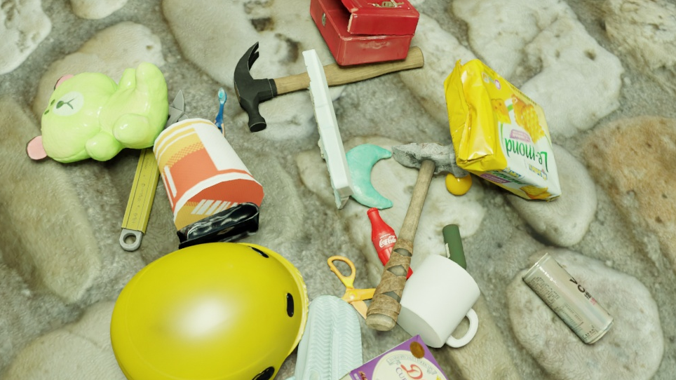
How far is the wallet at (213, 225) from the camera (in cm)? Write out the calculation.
Endpoints: (178, 245), (259, 214)
Actual size: about 11.7 cm
Size in the image = sqrt((259 - 178)^2 + (245 - 214)^2) = 87 px
Focal length: about 640 px
Depth = focal length * actual size / size in the image = 640 * 11.7 / 87 = 86.1 cm
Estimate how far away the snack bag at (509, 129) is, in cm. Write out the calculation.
Endpoints: (458, 62), (557, 197)
Actual size: about 24.4 cm
Size in the image = sqrt((557 - 458)^2 + (197 - 62)^2) = 167 px
Depth = focal length * actual size / size in the image = 640 * 24.4 / 167 = 93.5 cm
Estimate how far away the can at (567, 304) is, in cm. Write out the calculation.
Endpoints: (533, 263), (604, 335)
Actual size: about 14.4 cm
Size in the image = sqrt((604 - 533)^2 + (335 - 263)^2) = 101 px
Depth = focal length * actual size / size in the image = 640 * 14.4 / 101 = 91.2 cm
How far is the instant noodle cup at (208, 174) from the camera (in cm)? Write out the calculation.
Endpoints: (188, 119), (216, 213)
Actual size: about 13.5 cm
Size in the image = sqrt((216 - 188)^2 + (213 - 119)^2) = 98 px
Depth = focal length * actual size / size in the image = 640 * 13.5 / 98 = 88.2 cm
